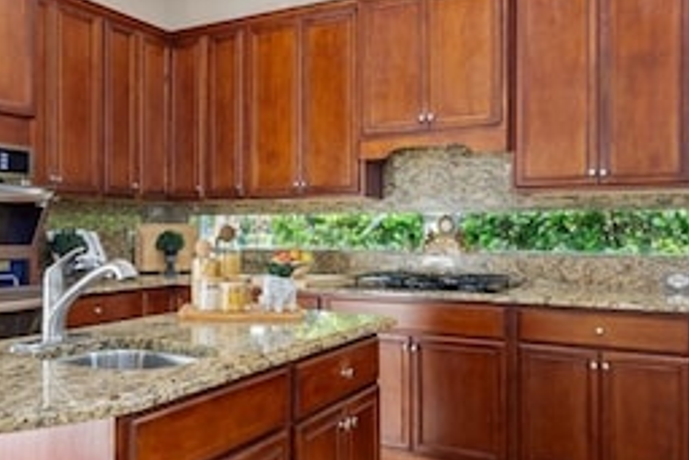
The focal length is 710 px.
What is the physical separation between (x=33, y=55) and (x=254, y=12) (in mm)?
1831

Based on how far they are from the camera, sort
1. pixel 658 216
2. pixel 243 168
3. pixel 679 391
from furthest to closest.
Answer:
pixel 243 168 > pixel 658 216 > pixel 679 391

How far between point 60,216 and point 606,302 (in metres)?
3.08

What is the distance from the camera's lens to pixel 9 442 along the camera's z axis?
1418 millimetres

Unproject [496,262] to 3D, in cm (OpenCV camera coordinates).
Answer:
(83, 17, 414)

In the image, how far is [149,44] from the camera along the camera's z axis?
4.51m

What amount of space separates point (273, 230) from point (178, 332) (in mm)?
2724

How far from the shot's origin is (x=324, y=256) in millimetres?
4654

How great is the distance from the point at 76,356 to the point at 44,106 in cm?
236

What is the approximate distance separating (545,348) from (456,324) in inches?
16.4

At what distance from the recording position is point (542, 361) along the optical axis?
11.1ft

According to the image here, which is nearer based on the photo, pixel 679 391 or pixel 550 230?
pixel 679 391

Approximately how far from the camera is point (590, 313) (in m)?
3.30

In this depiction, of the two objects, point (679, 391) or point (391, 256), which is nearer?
point (679, 391)

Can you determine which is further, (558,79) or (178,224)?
(178,224)

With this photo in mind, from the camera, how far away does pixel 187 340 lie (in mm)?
1980

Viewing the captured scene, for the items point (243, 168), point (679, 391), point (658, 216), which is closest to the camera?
point (679, 391)

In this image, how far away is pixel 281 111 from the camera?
4374 mm

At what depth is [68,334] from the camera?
1.99 metres

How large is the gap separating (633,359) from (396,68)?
1.89 m

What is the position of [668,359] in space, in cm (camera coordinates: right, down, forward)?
(133, 53, 317)

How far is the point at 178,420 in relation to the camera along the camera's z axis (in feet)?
4.97

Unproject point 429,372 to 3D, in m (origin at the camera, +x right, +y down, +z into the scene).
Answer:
(0.39, 0.70, 3.63)
